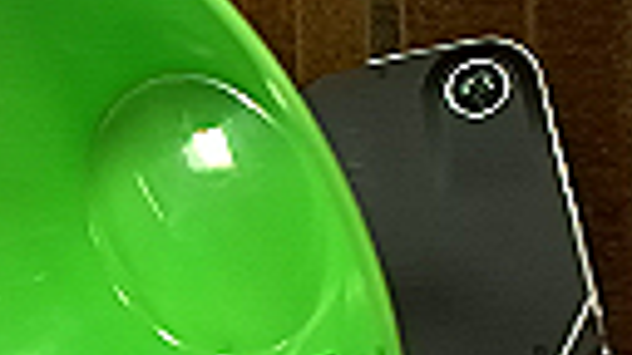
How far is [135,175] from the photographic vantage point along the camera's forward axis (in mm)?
174

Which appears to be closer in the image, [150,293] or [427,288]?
[150,293]

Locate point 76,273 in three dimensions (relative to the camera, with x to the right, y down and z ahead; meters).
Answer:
(-0.098, 0.040, 0.176)

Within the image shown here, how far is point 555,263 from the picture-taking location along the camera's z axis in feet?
1.32

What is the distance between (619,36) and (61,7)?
712 millimetres

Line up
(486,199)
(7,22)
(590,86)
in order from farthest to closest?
(590,86), (486,199), (7,22)

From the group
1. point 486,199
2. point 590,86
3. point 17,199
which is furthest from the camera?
point 590,86

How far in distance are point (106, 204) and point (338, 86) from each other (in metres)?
0.32

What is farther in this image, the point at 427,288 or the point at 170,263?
the point at 427,288

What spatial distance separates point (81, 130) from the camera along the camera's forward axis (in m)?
0.17

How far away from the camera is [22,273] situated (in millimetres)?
168

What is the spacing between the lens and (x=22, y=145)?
0.16 metres

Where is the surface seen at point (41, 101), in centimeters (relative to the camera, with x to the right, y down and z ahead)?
(-10.2, -2.9, 16.1)

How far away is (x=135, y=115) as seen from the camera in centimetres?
17.2

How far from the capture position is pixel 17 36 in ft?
0.46

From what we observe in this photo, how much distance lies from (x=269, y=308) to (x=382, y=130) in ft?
1.01

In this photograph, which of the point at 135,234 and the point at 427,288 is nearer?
the point at 135,234

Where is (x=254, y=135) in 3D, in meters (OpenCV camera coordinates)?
(-0.022, -0.015, 0.159)

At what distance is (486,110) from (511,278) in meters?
0.15

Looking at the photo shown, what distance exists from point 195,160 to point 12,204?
0.246ft

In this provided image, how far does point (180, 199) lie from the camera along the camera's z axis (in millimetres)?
170

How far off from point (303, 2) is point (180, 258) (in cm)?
69.1

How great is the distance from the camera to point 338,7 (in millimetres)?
756
